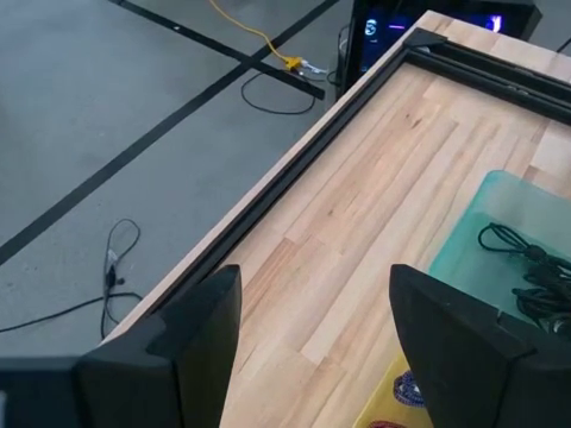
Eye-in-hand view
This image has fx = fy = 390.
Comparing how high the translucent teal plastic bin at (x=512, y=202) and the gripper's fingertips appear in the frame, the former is higher.
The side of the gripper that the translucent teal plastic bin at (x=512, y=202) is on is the right.
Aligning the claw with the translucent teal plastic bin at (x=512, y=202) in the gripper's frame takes 26.6 cm to the right and 8.6 cm down.
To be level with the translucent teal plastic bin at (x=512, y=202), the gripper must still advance 34.7 cm.
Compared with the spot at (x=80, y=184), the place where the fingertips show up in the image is lower.
